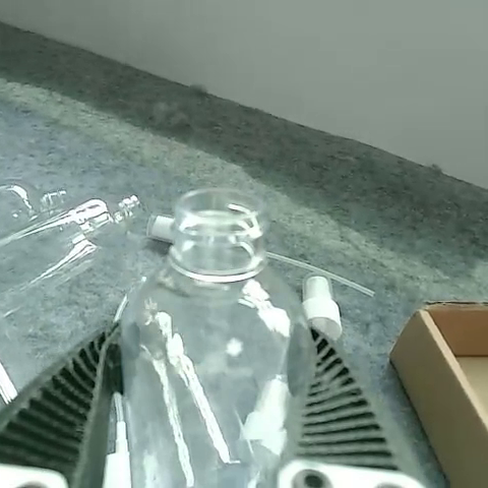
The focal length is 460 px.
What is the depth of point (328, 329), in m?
0.258
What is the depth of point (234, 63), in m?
0.480
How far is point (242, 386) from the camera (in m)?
0.102
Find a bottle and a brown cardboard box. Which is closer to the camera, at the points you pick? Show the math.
Bottle: at (216, 329), depth ≈ 10.6 cm
Brown cardboard box: at (445, 351), depth ≈ 21.8 cm
Compare the depths: 10.6 < 21.8
Answer: bottle
